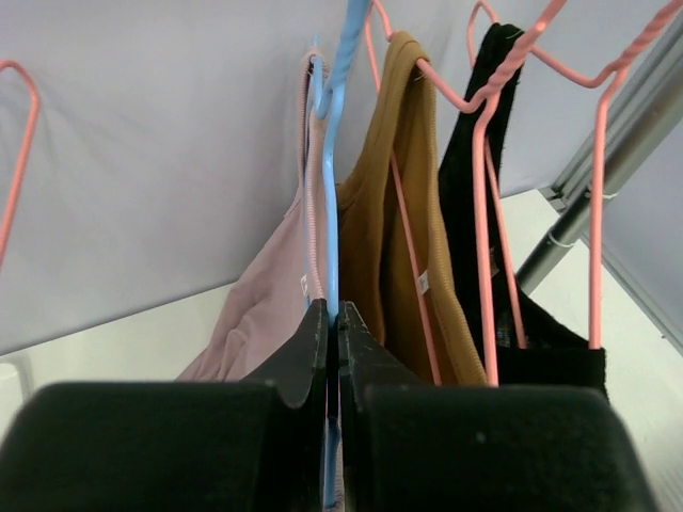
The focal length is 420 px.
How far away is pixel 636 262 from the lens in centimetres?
69.0

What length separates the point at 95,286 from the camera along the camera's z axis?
47.3 centimetres

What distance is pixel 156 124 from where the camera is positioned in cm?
34.1

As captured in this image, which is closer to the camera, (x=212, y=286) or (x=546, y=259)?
(x=546, y=259)

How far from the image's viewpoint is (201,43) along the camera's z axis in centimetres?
30.3

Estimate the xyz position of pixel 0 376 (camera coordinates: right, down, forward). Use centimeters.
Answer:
(-38.6, 13.1, 46.4)

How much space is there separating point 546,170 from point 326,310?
27.50 inches

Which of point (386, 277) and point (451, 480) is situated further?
point (386, 277)

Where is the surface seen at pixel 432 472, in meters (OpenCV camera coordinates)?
(0.007, 0.015, 0.030)

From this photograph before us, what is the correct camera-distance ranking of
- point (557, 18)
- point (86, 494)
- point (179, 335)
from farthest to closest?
point (179, 335)
point (557, 18)
point (86, 494)

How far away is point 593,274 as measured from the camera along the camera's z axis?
0.182 metres

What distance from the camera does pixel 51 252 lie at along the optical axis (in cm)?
40.5

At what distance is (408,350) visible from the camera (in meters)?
0.284

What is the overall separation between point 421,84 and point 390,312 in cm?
15.5

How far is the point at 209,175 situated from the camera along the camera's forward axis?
1.345 feet

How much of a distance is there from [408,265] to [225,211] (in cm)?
26.1

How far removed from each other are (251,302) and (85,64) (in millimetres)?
308
